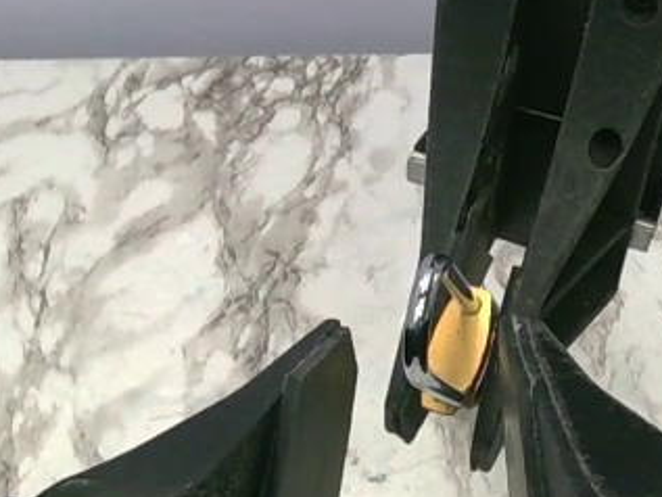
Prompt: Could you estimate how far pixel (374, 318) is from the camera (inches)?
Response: Around 20.9 inches.

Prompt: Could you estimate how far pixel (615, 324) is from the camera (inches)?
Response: Around 19.9 inches.

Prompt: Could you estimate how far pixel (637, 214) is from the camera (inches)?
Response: Around 8.4 inches.

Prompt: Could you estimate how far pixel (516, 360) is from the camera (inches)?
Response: Around 4.6 inches.

